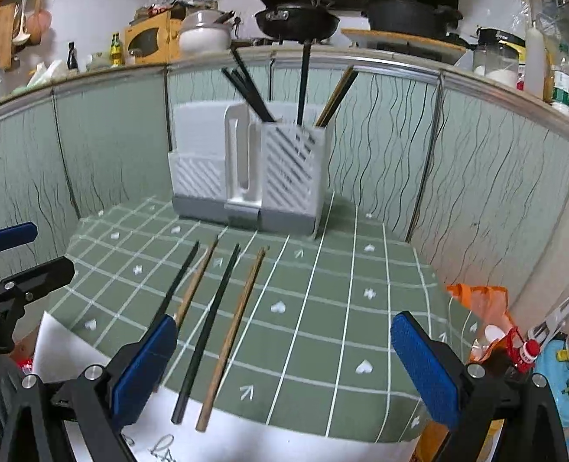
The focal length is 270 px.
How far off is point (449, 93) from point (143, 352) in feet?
2.221

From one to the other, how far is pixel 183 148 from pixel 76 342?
0.317m

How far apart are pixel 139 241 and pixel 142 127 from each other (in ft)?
2.159

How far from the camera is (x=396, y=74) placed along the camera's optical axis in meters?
0.513

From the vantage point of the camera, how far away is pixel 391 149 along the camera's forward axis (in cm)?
61.1

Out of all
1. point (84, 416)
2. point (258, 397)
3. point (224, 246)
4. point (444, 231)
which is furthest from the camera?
point (444, 231)

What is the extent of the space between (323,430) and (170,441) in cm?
12.2

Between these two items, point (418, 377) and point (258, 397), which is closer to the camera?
point (418, 377)

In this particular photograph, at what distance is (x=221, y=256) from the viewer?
345 mm

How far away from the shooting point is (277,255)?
13.87 inches

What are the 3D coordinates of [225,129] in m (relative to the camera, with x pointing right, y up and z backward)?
(-0.078, 0.137, -0.334)

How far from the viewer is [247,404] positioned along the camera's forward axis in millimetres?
183

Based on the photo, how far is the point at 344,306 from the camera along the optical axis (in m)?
0.279

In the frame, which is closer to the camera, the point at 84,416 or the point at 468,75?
the point at 84,416

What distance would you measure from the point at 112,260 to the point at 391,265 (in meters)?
0.392

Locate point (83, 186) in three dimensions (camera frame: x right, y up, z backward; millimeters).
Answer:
(-635, 149, -662)

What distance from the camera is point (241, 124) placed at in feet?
1.092

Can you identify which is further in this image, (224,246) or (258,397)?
(224,246)

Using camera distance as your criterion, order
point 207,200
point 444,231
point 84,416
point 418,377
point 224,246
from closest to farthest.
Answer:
1. point 84,416
2. point 418,377
3. point 224,246
4. point 207,200
5. point 444,231

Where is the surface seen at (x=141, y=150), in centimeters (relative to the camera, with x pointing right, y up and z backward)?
(-51.9, 29.9, -83.8)

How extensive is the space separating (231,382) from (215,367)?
2.1 centimetres

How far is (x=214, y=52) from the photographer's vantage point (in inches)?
27.03

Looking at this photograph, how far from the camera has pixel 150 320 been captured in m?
0.247
